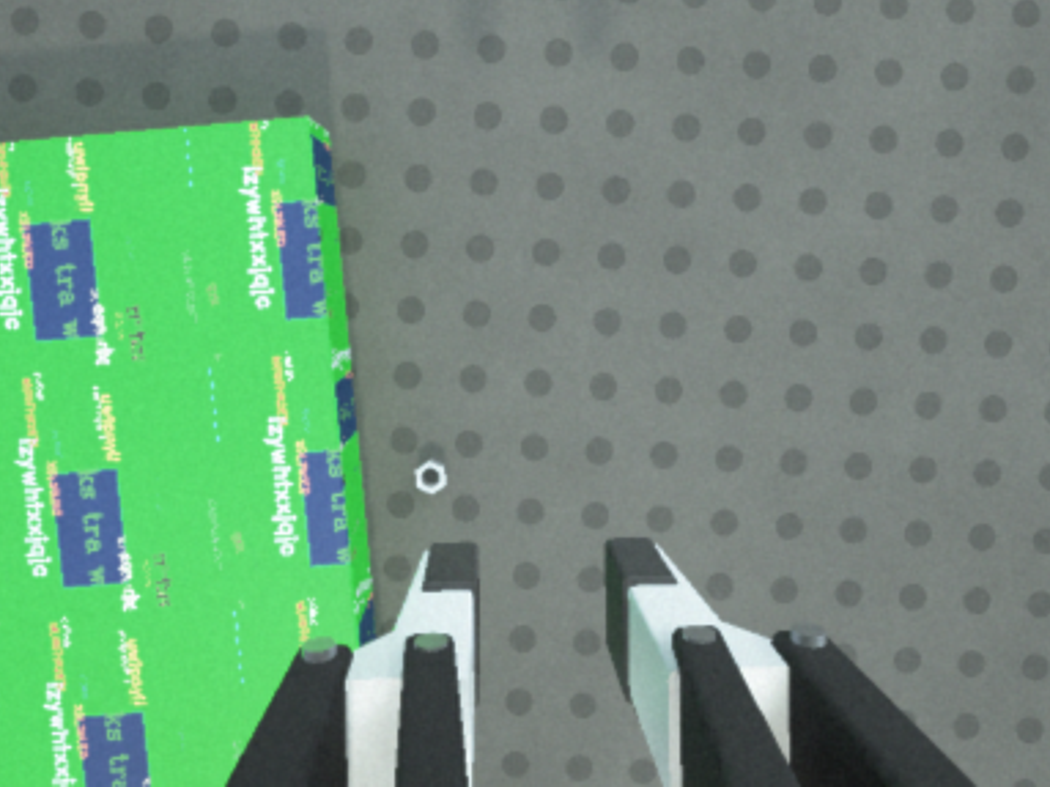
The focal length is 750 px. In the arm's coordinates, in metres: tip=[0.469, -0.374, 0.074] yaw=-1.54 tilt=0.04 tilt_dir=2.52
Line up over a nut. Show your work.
Nut: pixel (431, 486)
Where the gripper would land: (524, 451)
Gap right in the picture ≈ -0.032 m
Gap up in the picture ≈ -0.010 m
Picture right, in the arm's axes = (cos(yaw), sin(yaw)) = (cos(-1.54), sin(-1.54)) = (0.031, -1.000)
Picture up, in the arm's axes = (-sin(yaw), cos(yaw)) = (1.000, 0.031)
Move = gap right × picture right + gap up × picture up = -0.032 × (0.031, -1.000) + (-0.010) × (1.000, 0.031) = (-0.011, 0.032) m
Target = tip + move = (0.469, -0.374) + (-0.011, 0.032) = (0.458, -0.342) m
Length of the move = √((-0.011)² + 0.032²) = 0.034 m
Lined up already (within 0.02 m)? 0.034 ≥ 0.02, so no
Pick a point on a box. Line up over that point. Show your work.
Box: pixel (124, 442)
Where the gripper would land: (524, 451)
Gap right in the picture ≈ -0.123 m
Gap up in the picture ≈ 0.012 m
Picture right, in the arm's axes = (cos(yaw), sin(yaw)) = (cos(-1.54), sin(-1.54)) = (0.031, -1.000)
Picture up, in the arm's axes = (-sin(yaw), cos(yaw)) = (1.000, 0.031)
Move = gap right × picture right + gap up × picture up = -0.123 × (0.031, -1.000) + 0.012 × (1.000, 0.031) = (0.008, 0.123) m
Target = tip + move = (0.469, -0.374) + (0.008, 0.123) = (0.477, -0.251) m
Length of the move = √(0.008² + 0.123²) = 0.123 m
Lined up already (within 0.02 m)? 0.123 ≥ 0.02, so no
